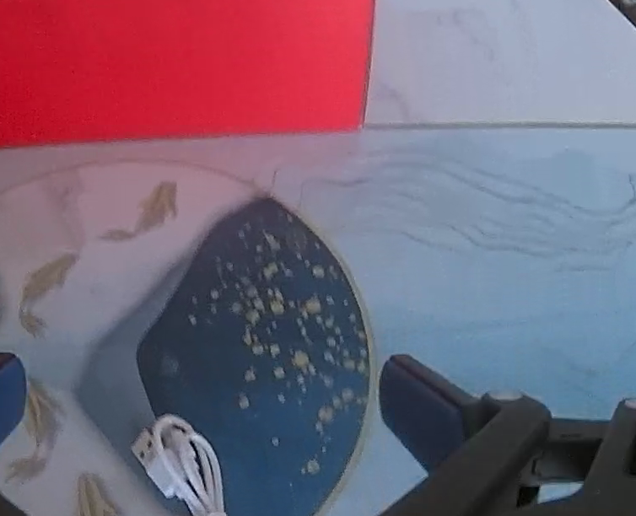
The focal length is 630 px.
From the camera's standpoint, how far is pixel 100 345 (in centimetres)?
26.7

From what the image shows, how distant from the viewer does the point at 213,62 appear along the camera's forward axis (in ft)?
1.027

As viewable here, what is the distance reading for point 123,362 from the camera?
26.2 centimetres

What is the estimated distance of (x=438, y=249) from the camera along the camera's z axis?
315 millimetres

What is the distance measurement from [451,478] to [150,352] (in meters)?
0.213

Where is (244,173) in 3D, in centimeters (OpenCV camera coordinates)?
(-4.0, -4.6, 34.1)

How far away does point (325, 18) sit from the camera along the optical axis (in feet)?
0.983

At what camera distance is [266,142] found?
35.8 centimetres

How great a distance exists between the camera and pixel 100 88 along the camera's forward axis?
1.040ft

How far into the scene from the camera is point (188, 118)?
34.3 cm

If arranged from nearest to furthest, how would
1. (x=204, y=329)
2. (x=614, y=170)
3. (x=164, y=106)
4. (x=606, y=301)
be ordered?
1. (x=204, y=329)
2. (x=606, y=301)
3. (x=164, y=106)
4. (x=614, y=170)

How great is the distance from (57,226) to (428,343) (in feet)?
0.642

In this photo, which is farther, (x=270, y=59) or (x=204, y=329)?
(x=270, y=59)

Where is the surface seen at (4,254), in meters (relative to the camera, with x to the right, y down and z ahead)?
(-0.160, 0.000, 0.293)

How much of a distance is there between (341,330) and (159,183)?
131mm

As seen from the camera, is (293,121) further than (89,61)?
Yes

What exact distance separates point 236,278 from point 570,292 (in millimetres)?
168

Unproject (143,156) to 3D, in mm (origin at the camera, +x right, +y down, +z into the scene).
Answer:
(-99, -58, 346)

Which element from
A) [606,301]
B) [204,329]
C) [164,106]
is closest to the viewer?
[204,329]

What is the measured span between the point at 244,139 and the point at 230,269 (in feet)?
0.313

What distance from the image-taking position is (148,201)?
1.058 feet

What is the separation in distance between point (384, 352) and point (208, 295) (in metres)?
0.085

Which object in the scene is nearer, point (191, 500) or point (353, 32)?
point (191, 500)
